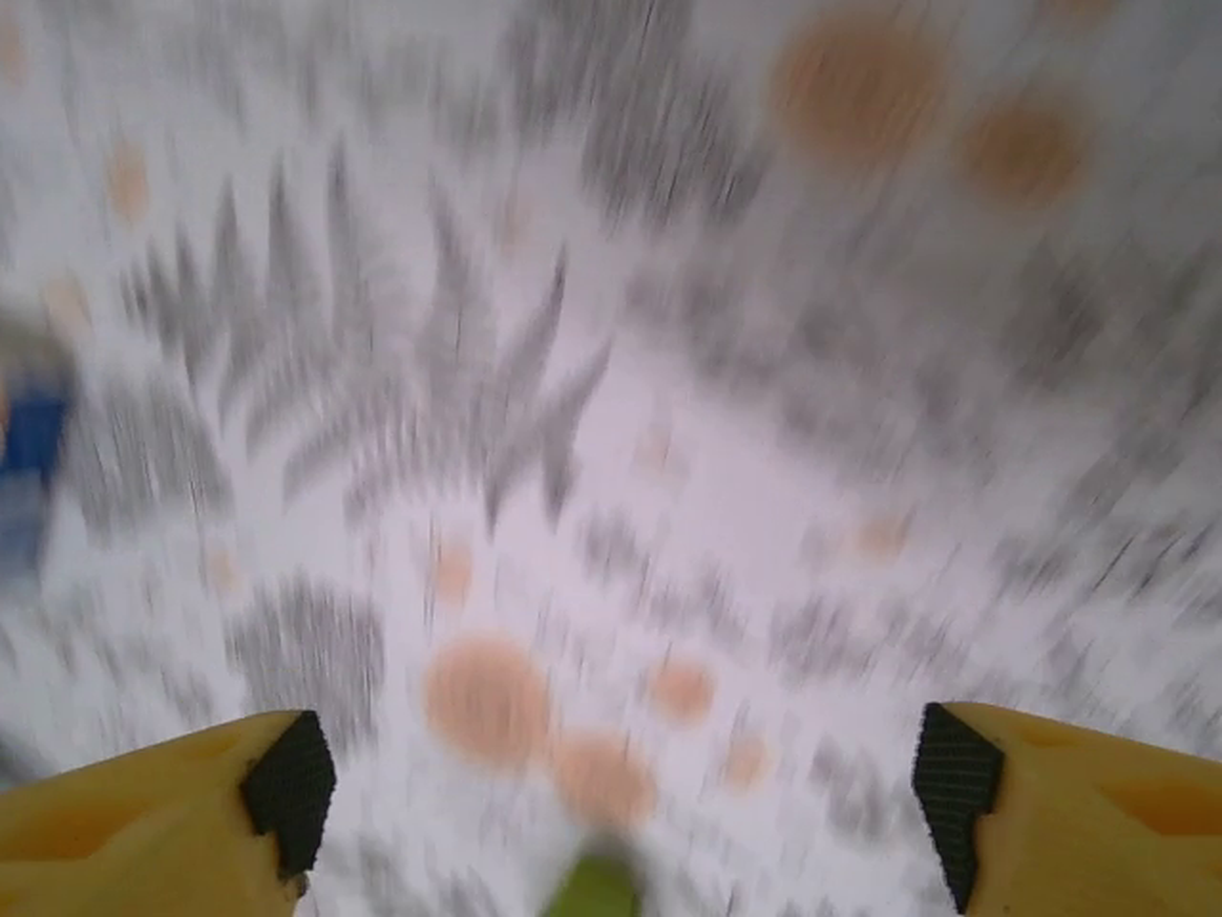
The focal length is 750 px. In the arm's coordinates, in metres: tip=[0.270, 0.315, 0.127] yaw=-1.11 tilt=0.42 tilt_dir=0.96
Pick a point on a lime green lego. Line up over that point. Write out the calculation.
Lime green lego: at (600, 887)
Where the gripper would land: (705, 558)
Offset right in the image ≈ -0.028 m
Offset up in the image ≈ -0.093 m
Image right, in the arm's axes = (cos(yaw), sin(yaw)) = (cos(-1.11), sin(-1.11)) = (0.445, -0.896)
Image up, in the arm's axes = (-sin(yaw), cos(yaw)) = (0.896, 0.445)
Move = offset right × image right + offset up × image up = -0.028 × (0.445, -0.896) + (-0.093) × (0.896, 0.445) = (-0.096, -0.016) m
Target = tip + move = (0.270, 0.315) + (-0.096, -0.016) = (0.174, 0.299) m
Distance to move = √((-0.096)² + (-0.016)²) = 0.097 m
Lined up already (within 0.02 m)? 0.097 ≥ 0.02, so no
